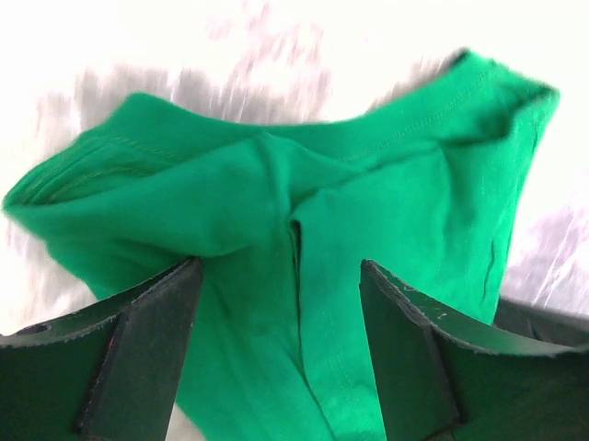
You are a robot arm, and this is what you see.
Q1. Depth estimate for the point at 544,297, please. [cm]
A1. approximately 31.9 cm

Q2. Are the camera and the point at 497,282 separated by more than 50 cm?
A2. no

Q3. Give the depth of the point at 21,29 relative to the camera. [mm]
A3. approximately 109 mm

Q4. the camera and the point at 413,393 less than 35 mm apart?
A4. no

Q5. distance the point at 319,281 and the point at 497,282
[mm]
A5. approximately 145 mm

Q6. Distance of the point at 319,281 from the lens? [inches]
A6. approximately 7.1 in

